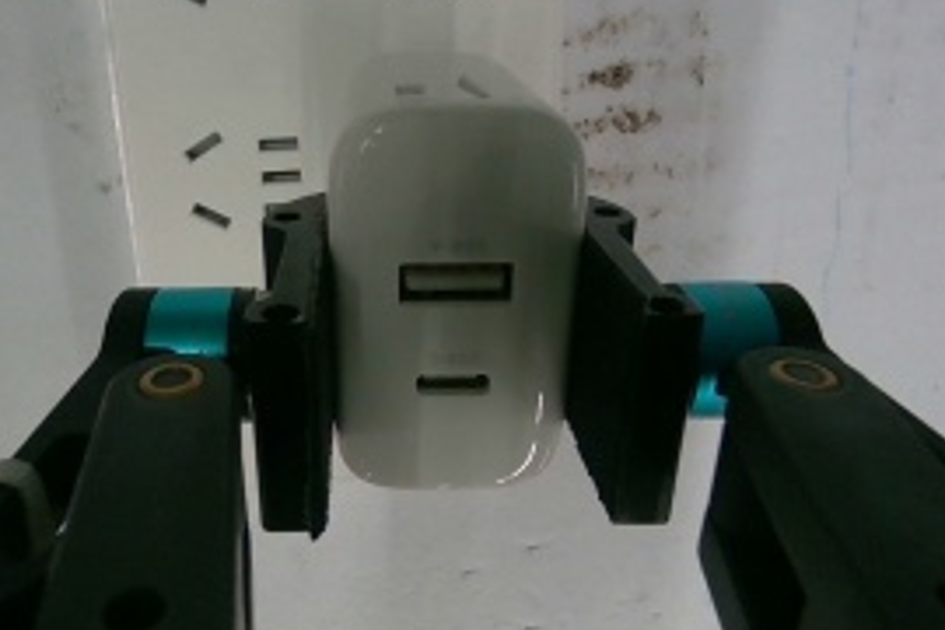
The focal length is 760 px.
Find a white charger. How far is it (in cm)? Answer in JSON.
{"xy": [456, 155], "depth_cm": 9.3}
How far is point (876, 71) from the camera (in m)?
0.183
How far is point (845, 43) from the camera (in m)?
0.180
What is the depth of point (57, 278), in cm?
18.1
